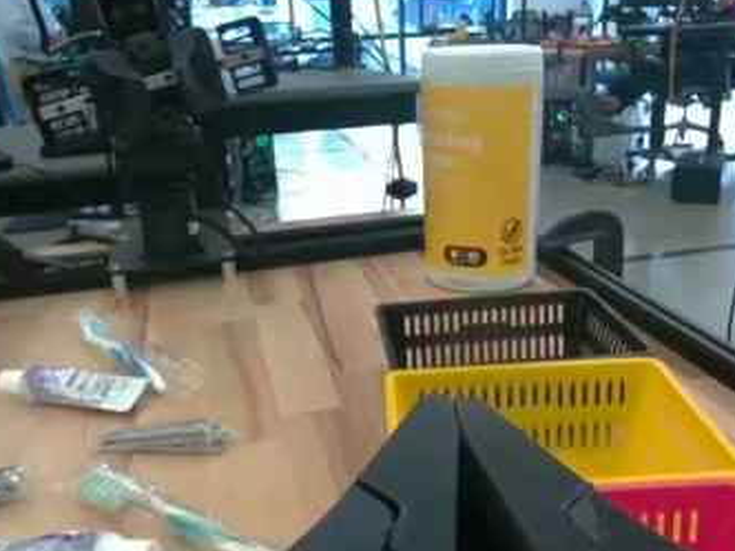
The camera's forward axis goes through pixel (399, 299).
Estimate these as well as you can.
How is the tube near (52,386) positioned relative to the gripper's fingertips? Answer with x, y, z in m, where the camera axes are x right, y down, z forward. (-0.243, 0.040, 0.376)
